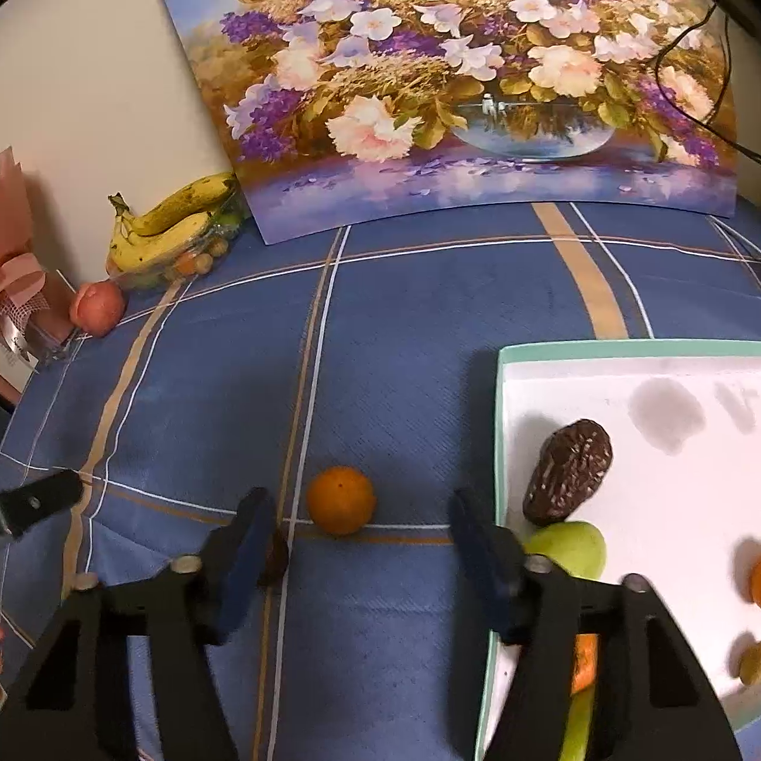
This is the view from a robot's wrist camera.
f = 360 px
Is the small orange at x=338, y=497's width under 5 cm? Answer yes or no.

Yes

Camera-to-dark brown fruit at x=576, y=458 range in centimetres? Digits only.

14.0

